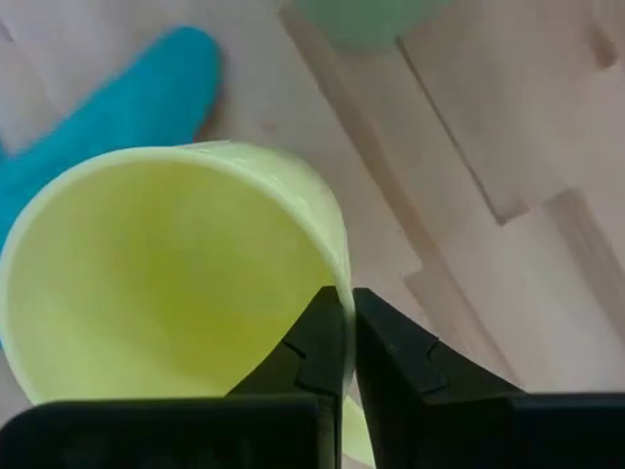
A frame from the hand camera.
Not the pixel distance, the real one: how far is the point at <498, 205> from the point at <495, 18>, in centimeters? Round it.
9
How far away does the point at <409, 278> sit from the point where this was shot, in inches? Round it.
9
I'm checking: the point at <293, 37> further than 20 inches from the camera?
no
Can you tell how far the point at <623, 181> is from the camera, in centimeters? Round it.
21
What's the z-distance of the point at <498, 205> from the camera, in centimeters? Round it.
22
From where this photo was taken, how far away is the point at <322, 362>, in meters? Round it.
0.07
